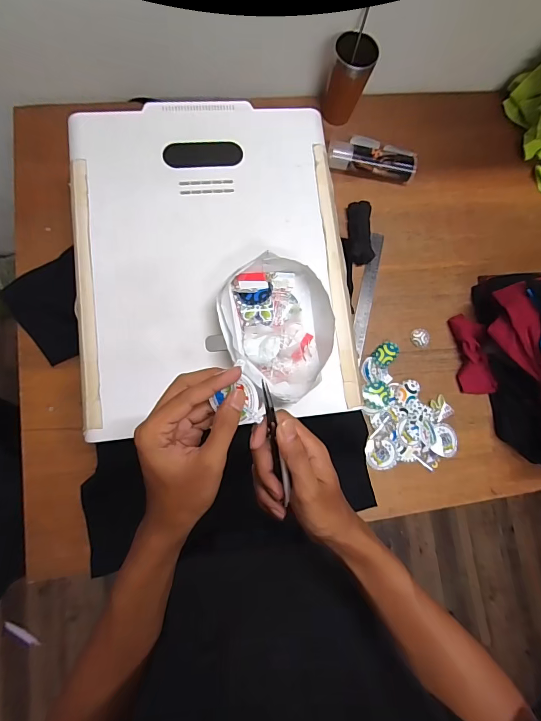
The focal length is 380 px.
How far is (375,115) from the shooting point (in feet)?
2.87

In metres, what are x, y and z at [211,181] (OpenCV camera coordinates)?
(-0.092, -0.282, 0.601)

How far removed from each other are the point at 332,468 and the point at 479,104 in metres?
0.99

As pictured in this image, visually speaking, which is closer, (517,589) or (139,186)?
(139,186)

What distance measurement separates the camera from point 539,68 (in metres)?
0.82

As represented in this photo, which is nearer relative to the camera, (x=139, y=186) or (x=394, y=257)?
(x=139, y=186)

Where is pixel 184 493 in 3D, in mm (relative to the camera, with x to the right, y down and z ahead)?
(-69, 107, 306)

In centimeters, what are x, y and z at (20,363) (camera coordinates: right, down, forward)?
(-44.3, 0.5, 67.7)

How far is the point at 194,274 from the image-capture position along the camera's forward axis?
568 mm

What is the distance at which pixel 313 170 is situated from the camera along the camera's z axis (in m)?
0.61

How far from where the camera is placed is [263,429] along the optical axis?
35.3 centimetres

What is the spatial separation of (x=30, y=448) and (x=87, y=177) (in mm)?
457

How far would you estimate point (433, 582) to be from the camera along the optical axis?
57.46 inches

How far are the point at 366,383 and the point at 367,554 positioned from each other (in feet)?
1.40

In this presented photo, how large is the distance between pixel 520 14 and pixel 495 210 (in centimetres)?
41.7

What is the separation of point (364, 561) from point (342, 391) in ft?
0.86

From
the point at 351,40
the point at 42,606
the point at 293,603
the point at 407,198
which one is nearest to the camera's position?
the point at 293,603

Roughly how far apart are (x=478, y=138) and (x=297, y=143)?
1.776ft

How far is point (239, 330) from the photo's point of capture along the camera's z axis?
0.55 metres

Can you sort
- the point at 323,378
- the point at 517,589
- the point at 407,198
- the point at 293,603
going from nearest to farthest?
the point at 293,603
the point at 323,378
the point at 407,198
the point at 517,589

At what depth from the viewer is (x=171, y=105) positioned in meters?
0.62

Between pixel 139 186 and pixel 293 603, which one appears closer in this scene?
pixel 293 603

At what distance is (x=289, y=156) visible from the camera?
61.2cm
